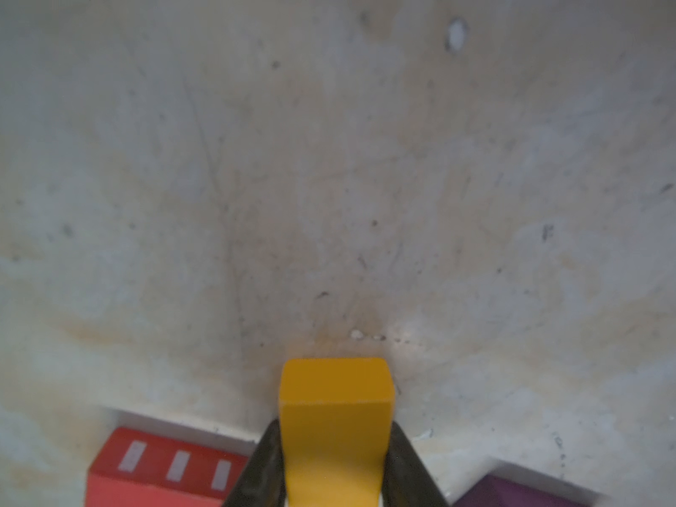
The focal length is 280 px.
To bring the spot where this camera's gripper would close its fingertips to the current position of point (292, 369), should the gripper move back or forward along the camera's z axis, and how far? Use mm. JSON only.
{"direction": "back", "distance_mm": 21}

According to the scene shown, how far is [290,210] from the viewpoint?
62 mm

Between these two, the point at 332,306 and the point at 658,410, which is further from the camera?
the point at 658,410

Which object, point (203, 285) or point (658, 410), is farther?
point (658, 410)

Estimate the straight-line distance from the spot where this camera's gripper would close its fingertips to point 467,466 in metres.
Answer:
0.055

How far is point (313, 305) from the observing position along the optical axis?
0.071 metres

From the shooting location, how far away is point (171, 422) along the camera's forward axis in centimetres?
8.6

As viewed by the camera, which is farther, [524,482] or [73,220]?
[524,482]

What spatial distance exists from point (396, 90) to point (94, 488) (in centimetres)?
12.5

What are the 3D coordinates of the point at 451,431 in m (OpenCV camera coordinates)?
(0.037, 0.056, 0.094)

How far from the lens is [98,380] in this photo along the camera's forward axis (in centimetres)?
7.7

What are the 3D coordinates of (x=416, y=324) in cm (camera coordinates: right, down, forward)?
(2.0, 1.8, 7.5)

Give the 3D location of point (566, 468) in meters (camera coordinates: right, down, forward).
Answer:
(0.085, 0.075, 0.107)

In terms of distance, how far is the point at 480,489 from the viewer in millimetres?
106

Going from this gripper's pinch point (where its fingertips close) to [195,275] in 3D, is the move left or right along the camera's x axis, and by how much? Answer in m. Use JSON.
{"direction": "left", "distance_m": 0.030}

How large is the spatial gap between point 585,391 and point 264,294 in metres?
0.103

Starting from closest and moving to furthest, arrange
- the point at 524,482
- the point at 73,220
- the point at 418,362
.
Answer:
the point at 73,220
the point at 418,362
the point at 524,482

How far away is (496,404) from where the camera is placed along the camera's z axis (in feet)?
0.297

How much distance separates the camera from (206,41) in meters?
0.050

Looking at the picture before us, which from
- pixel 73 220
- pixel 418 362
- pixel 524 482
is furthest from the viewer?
pixel 524 482

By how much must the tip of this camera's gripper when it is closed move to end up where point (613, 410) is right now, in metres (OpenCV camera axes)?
(0.095, -0.006, 0.002)

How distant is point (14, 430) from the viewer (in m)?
0.083

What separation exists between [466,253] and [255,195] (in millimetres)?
50

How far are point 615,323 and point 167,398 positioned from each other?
13.0 cm

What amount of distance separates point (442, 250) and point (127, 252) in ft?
0.240

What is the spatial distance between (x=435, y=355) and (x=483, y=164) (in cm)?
4.8

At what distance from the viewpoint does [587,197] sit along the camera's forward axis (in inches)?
2.56
